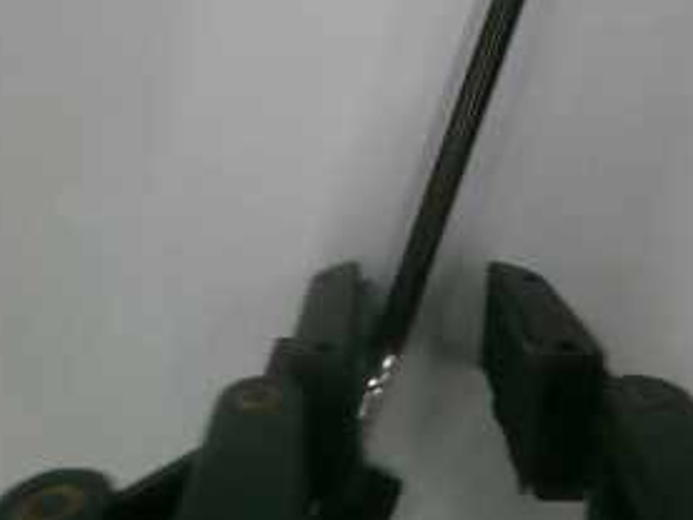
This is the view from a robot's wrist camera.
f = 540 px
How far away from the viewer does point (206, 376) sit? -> About 11.0 centimeters.
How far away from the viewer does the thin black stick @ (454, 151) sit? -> About 10.2 centimeters.
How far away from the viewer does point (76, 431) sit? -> About 11.2 centimeters.
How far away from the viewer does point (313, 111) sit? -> About 10.6 centimeters.
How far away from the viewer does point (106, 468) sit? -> About 11.3 centimeters.
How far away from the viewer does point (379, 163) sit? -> About 10.6 centimeters.
